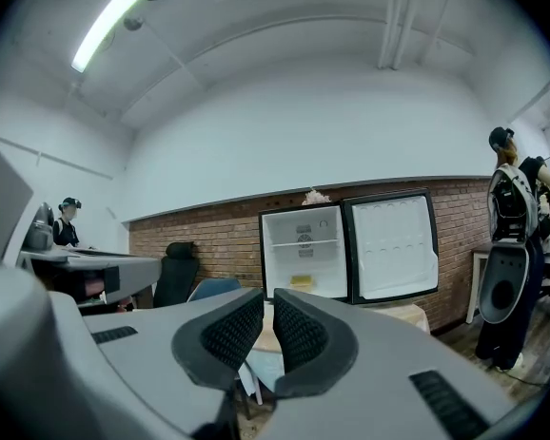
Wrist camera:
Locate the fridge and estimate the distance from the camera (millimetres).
x=305, y=254, 896 mm
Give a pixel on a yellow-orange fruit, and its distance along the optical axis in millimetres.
I don't see the yellow-orange fruit anywhere in the frame.
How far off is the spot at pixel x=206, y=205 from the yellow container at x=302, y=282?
It's about 1062 mm.
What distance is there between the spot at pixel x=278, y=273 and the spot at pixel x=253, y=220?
Roughly 521 mm in a straight line.
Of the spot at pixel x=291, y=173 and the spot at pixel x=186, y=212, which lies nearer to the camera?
That's the spot at pixel x=291, y=173.
